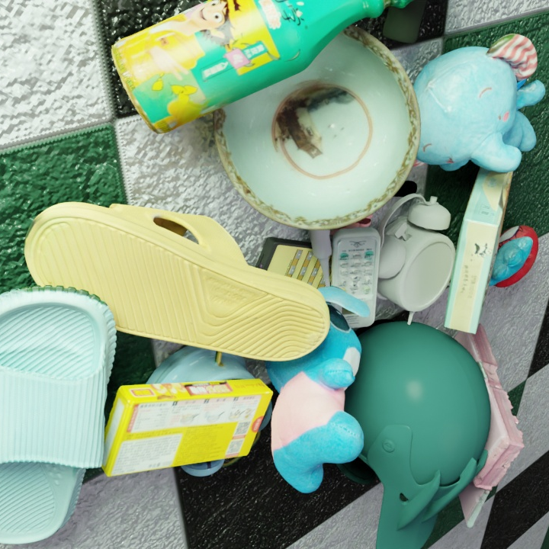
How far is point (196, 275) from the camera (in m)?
0.544
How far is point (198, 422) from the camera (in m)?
0.618
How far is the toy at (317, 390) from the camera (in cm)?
71.7
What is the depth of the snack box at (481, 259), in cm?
81.6
